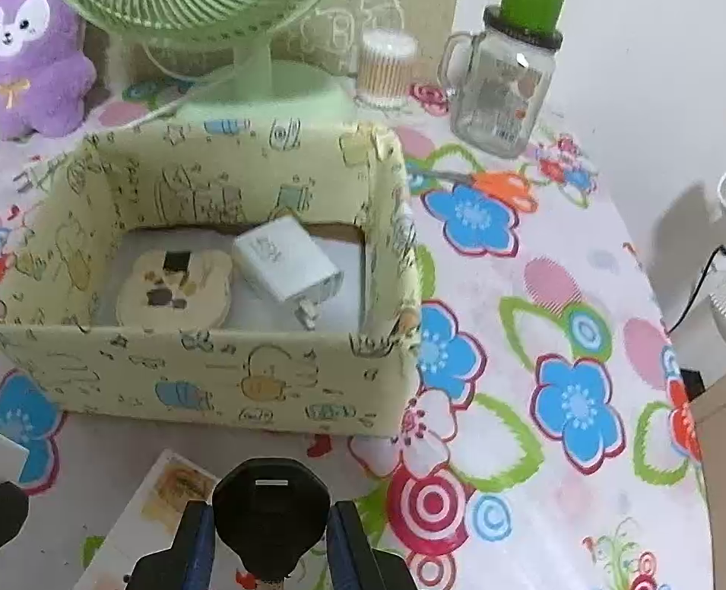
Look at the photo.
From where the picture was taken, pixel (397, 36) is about 17 inches away.
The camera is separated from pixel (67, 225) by 9 inches.
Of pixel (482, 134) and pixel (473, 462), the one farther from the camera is pixel (482, 134).
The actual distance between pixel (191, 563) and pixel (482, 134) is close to 17 inches.
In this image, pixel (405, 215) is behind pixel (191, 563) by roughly 6 inches.
